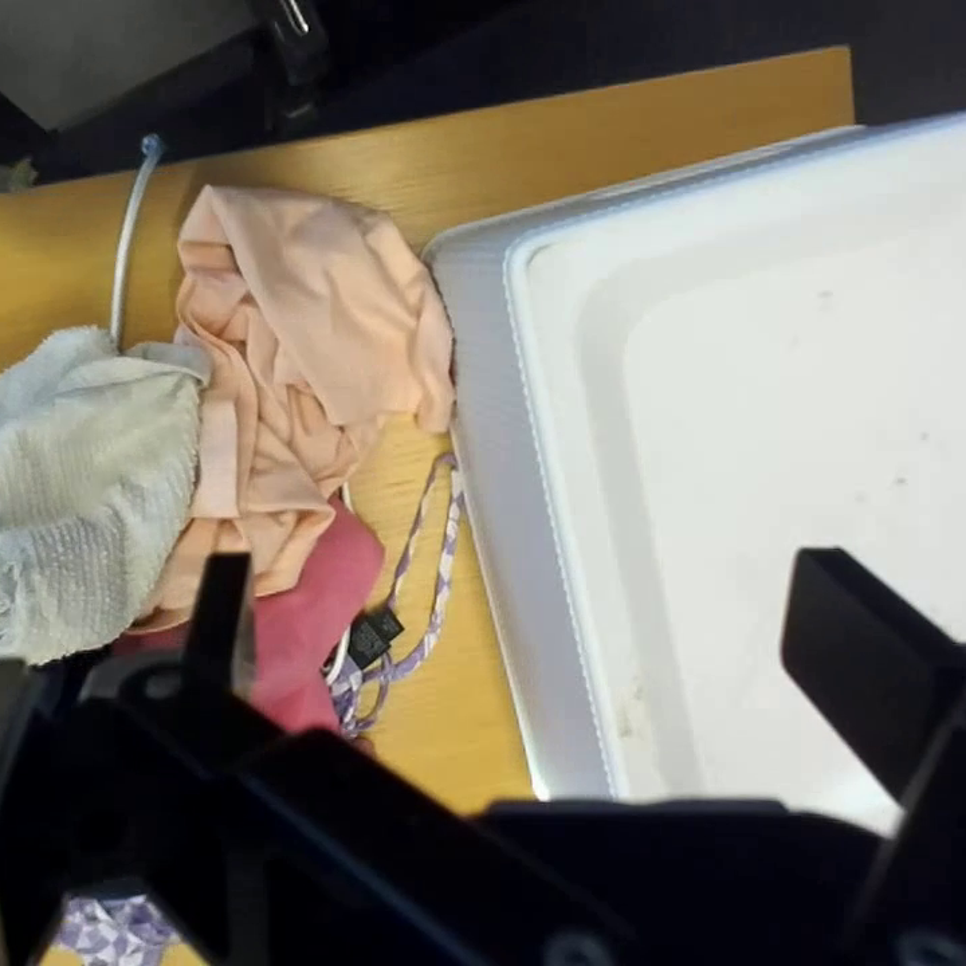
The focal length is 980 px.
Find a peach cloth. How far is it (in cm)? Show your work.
Position in the image: (311, 310)
Edge pixels: (285, 590), (330, 199)
Span in the image = √((330 − 285)² + (590 − 199)²) = 394 px
Physical span ≈ 21.2 cm
Depth = focal length × physical span / span in the image = 980 × 21.2 / 394 = 52.7 cm
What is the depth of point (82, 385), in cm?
50.3
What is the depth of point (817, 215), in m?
0.423
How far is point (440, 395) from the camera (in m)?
0.559
